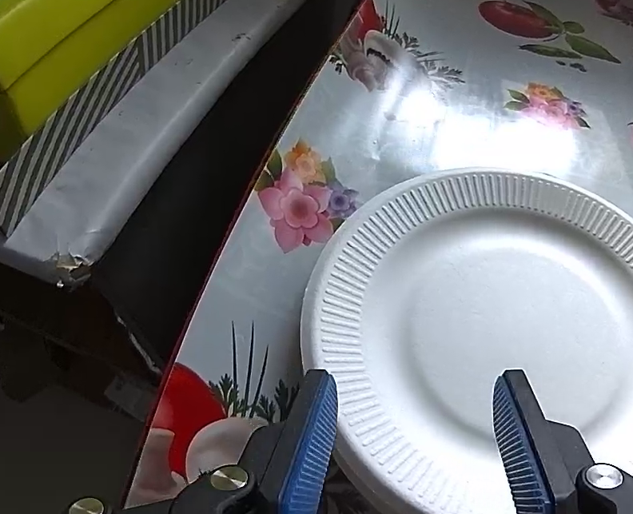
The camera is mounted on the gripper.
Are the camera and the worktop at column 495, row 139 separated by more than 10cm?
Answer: yes
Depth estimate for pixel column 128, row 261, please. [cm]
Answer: 30.8cm
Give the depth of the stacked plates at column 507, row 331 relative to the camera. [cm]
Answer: 19.7cm
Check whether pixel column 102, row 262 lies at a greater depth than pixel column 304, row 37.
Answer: no
